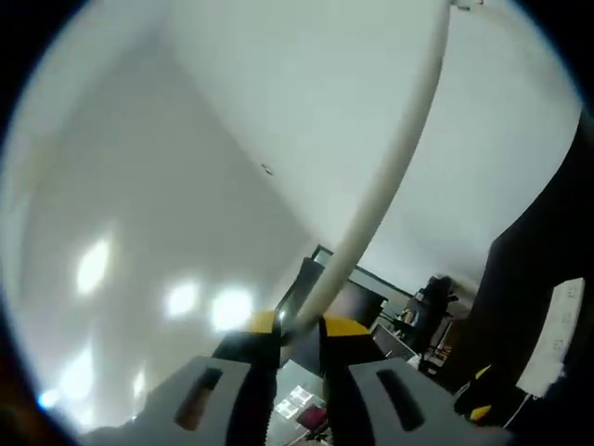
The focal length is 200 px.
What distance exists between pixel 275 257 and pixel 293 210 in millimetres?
623

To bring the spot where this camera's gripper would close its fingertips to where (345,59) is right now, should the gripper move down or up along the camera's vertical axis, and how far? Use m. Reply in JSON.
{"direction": "up", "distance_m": 0.514}

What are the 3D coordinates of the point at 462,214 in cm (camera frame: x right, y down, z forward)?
(67.5, -4.5, 60.0)

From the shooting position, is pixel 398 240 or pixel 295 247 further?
pixel 295 247

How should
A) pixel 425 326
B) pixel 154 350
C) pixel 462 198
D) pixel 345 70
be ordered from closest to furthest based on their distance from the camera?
pixel 345 70 → pixel 462 198 → pixel 425 326 → pixel 154 350

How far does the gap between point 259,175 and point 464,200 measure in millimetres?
1609

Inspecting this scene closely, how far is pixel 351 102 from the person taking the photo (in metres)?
0.532

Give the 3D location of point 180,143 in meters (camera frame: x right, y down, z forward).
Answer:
(-0.833, -0.575, 1.117)

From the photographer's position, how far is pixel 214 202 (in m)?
1.525

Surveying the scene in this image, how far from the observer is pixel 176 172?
1.186 metres

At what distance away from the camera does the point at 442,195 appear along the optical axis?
2.023 feet

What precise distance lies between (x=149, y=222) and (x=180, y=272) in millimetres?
552

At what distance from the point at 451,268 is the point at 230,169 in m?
1.832

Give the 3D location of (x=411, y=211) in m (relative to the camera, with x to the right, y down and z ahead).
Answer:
(0.557, -0.068, 0.856)

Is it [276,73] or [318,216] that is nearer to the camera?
[276,73]

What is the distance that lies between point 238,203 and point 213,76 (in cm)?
113.7

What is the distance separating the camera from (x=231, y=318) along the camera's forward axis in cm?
214.6

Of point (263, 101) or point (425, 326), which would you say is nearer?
point (263, 101)

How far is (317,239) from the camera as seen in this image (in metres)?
2.754

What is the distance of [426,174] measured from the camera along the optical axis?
23.35 inches

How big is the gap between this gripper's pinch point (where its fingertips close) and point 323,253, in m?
2.891

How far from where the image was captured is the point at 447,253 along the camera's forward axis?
0.907 metres

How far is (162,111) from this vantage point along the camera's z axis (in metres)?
0.909

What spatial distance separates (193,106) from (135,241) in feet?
3.524

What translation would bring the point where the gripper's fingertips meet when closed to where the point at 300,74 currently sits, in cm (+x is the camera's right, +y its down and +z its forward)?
(-0.6, -56.6, 39.7)

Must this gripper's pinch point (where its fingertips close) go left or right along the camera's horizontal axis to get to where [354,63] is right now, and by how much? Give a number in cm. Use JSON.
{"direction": "right", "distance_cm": 14.0}

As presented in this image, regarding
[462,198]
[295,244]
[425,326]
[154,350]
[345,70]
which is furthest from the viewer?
[295,244]
